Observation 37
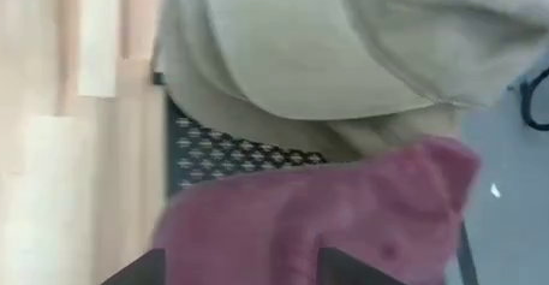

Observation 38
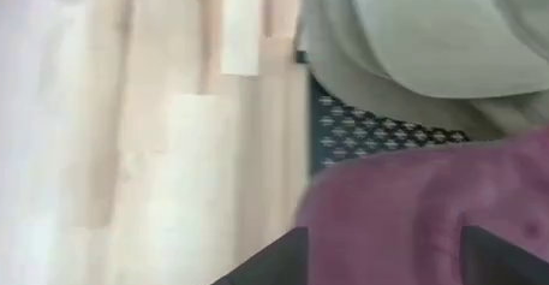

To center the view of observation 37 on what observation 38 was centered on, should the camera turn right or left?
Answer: left
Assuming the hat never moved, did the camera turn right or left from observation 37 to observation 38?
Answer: left
